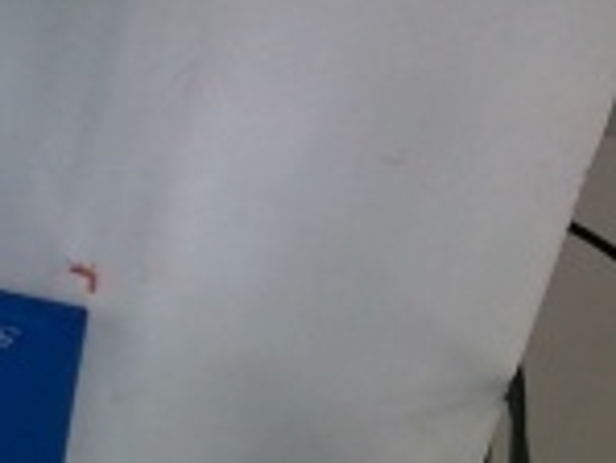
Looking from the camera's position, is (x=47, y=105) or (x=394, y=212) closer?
(x=47, y=105)

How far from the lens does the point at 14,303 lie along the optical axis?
0.878ft

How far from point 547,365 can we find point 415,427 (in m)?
0.791

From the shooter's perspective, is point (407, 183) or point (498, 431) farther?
point (498, 431)

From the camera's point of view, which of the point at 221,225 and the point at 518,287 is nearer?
the point at 221,225

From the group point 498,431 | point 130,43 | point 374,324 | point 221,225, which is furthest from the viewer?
point 498,431

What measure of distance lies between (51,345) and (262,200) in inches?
3.02

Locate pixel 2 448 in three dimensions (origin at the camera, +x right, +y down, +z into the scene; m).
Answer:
(-0.072, 0.051, 0.207)

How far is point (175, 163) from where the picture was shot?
0.886ft

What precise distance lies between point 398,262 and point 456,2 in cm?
8.3

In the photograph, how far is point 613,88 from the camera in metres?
0.285

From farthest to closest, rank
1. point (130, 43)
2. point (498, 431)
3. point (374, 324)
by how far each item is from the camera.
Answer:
point (498, 431) > point (374, 324) > point (130, 43)

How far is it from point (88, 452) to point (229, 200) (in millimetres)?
100

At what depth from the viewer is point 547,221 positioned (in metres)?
0.297

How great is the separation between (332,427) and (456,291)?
0.203ft

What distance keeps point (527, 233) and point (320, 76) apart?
85mm

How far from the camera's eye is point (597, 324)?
41.83 inches

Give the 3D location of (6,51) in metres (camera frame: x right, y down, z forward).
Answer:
(-0.088, -0.052, 0.249)

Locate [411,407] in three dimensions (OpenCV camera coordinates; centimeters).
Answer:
(3.3, 5.8, 31.4)

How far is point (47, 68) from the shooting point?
25.3 centimetres

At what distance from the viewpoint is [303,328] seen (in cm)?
29.7

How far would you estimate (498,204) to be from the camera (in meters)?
0.292

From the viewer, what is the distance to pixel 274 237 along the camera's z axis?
0.284 metres
